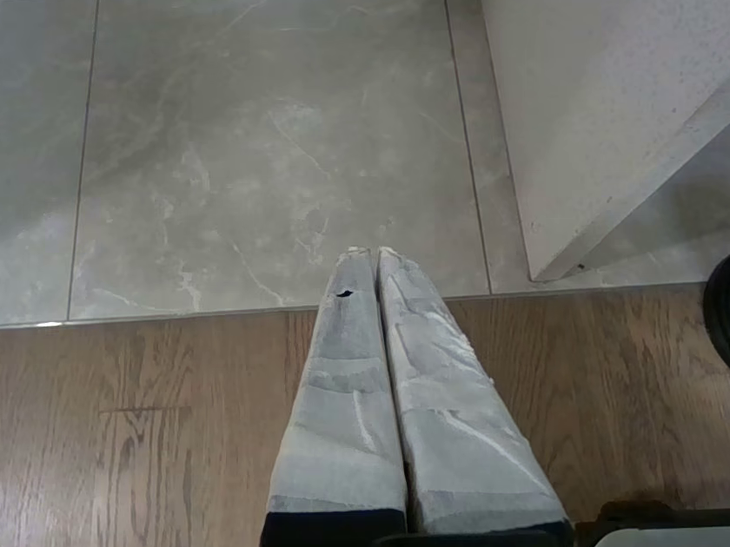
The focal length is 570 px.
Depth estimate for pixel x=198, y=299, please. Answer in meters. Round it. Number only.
0.81

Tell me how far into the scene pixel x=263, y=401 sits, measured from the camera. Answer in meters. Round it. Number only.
0.76

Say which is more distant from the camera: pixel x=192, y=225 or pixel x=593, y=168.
pixel x=192, y=225

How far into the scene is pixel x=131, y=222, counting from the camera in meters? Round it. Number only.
0.84

